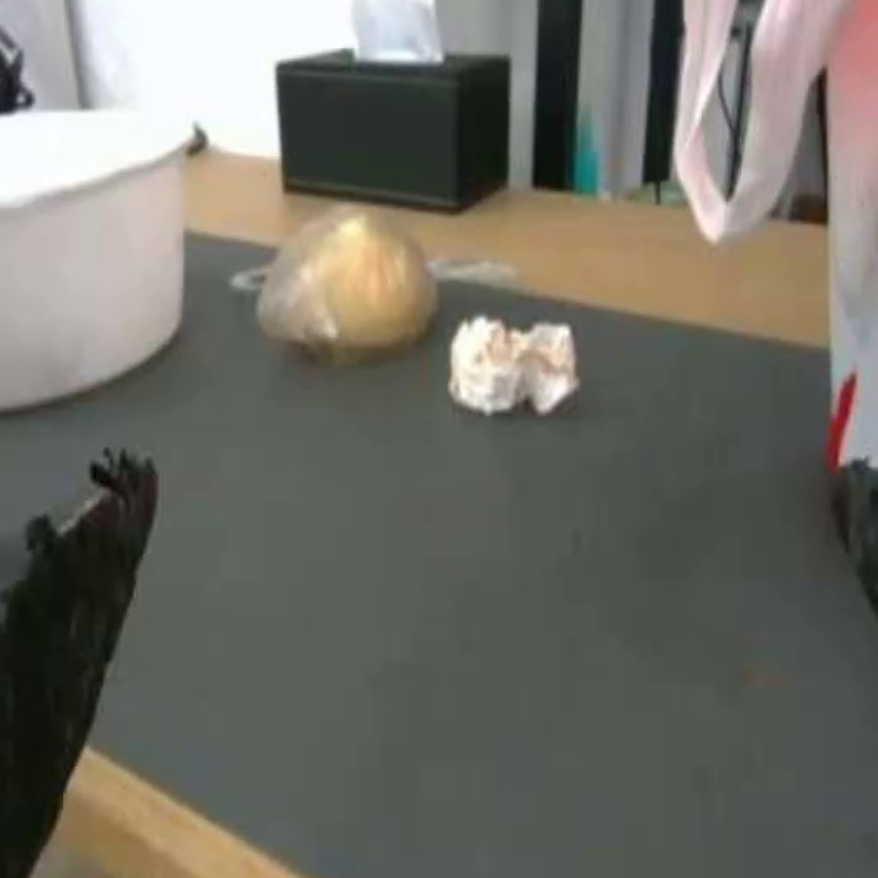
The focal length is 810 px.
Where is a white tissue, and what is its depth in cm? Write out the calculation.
Pixel: (503, 368)
Opposite edges: (451, 365), (576, 365)
Span in the image = 576 - 451 = 125 px
Physical span ~ 6.8 cm
Distance from the camera = focal length * physical span / span in the image = 810 * 6.8 / 125 = 44.1 cm
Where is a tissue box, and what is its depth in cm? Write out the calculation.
Pixel: (414, 135)
Opposite edges: (279, 126), (507, 134)
Span in the image = sqrt((507 - 279)**2 + (134 - 126)**2) = 228 px
Physical span ~ 22.8 cm
Distance from the camera = focal length * physical span / span in the image = 810 * 22.8 / 228 = 81.0 cm
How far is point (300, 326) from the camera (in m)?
0.48
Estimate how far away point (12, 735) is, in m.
0.09
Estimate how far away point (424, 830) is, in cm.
25.0
